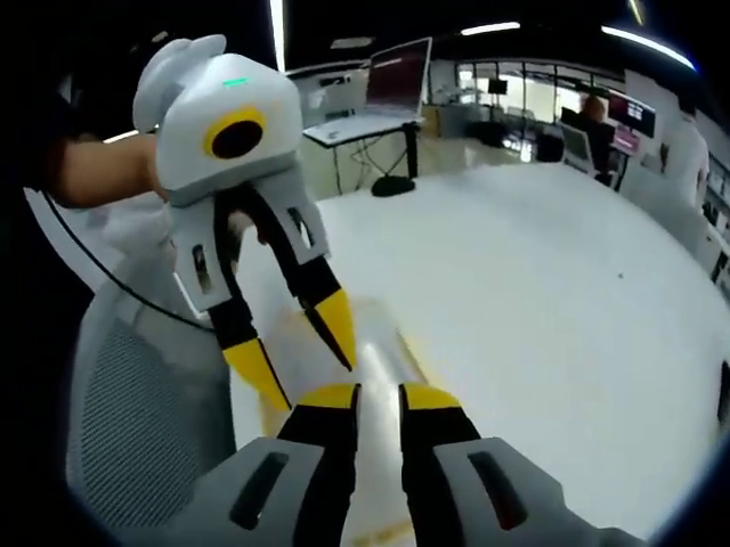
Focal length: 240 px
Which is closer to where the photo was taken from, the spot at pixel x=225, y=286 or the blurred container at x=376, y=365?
The spot at pixel x=225, y=286

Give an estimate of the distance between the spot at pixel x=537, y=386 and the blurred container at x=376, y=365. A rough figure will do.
~16cm

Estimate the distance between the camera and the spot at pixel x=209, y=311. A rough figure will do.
~10cm

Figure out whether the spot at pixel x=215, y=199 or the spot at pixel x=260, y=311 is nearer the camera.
The spot at pixel x=215, y=199

